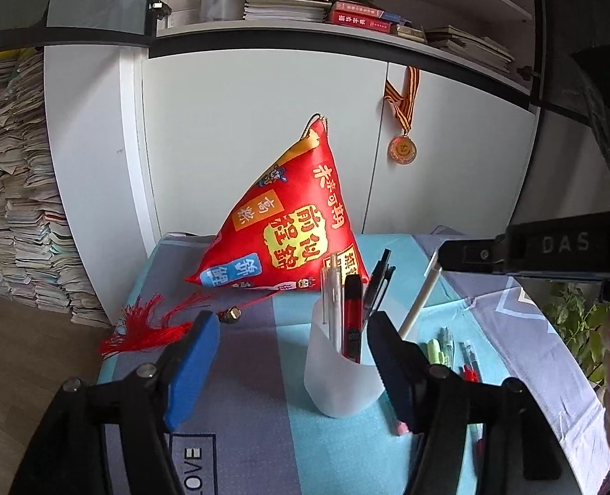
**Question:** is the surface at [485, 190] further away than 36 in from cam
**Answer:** No

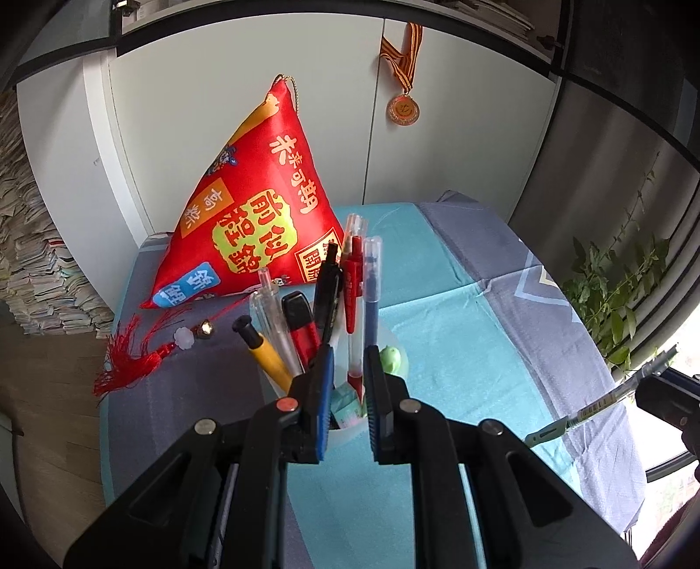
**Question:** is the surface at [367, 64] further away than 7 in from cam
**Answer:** Yes

